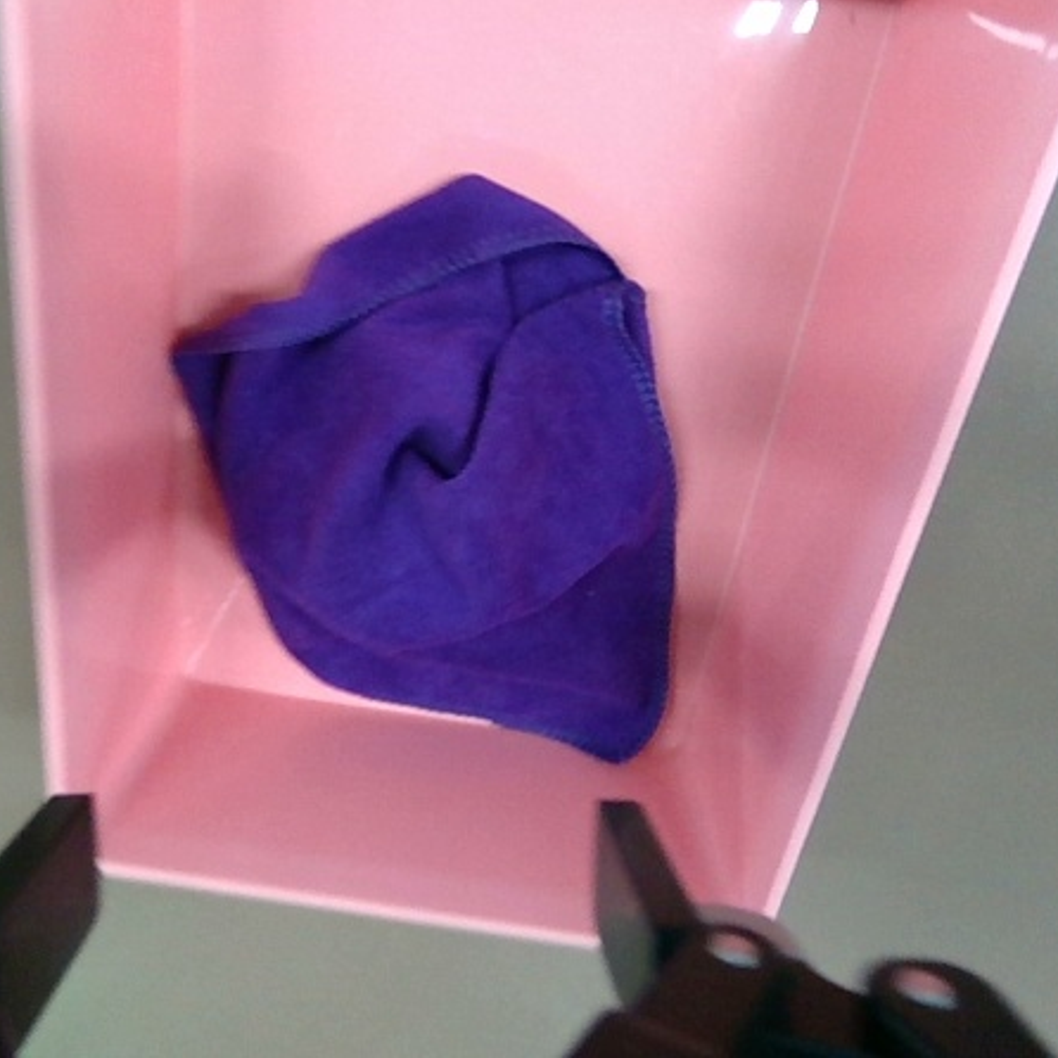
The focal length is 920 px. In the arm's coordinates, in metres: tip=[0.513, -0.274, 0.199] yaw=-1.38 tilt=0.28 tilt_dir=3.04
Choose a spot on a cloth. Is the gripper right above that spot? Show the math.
Cloth: at (435, 430)
Where the gripper would land: (415, 497)
Error right in the picture ≈ 0.006 m
Error up in the picture ≈ 0.022 m
Picture right, in the arm's axes = (cos(yaw), sin(yaw)) = (cos(-1.38), sin(-1.38)) = (0.190, -0.982)
Picture up, in the arm's axes = (-sin(yaw), cos(yaw)) = (0.982, 0.190)
Move = error right × picture right + error up × picture up = 0.006 × (0.190, -0.982) + 0.022 × (0.982, 0.190) = (0.023, -0.002) m
Target = tip + move = (0.513, -0.274) + (0.023, -0.002) = (0.536, -0.276) m
Distance to move = √(0.023² + (-0.002)²) = 0.023 m
Lined up (within 0.02 m)? 0.023 ≥ 0.02, so no
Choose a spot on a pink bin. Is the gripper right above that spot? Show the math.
Pink bin: at (807, 122)
Where the gripper would land: (415, 497)
Error right in the picture ≈ 0.126 m
Error up in the picture ≈ 0.115 m
Picture right, in the arm's axes = (cos(yaw), sin(yaw)) = (cos(-1.38), sin(-1.38)) = (0.190, -0.982)
Picture up, in the arm's axes = (-sin(yaw), cos(yaw)) = (0.982, 0.190)
Move = error right × picture right + error up × picture up = 0.126 × (0.190, -0.982) + 0.115 × (0.982, 0.190) = (0.137, -0.102) m
Target = tip + move = (0.513, -0.274) + (0.137, -0.102) = (0.650, -0.376) m
Distance to move = √(0.137² + (-0.102)²) = 0.171 m
Lined up (within 0.02 m)? 0.171 ≥ 0.02, so no
